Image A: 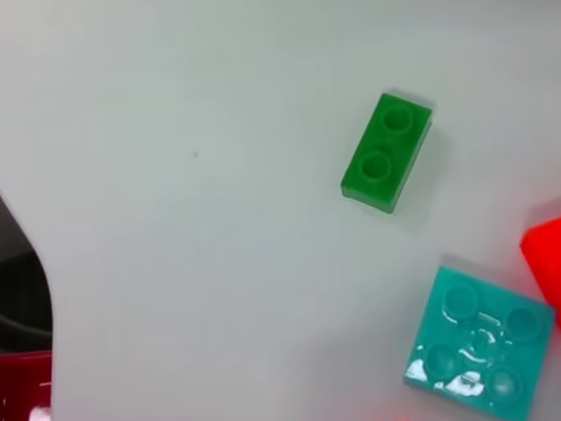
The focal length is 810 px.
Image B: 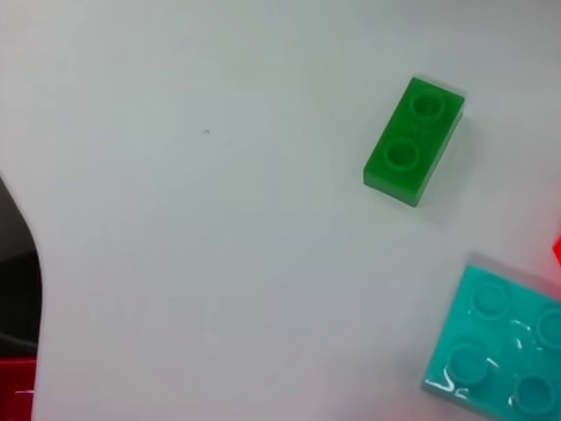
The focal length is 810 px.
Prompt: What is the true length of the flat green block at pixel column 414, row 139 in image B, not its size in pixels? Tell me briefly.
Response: About 3 cm.

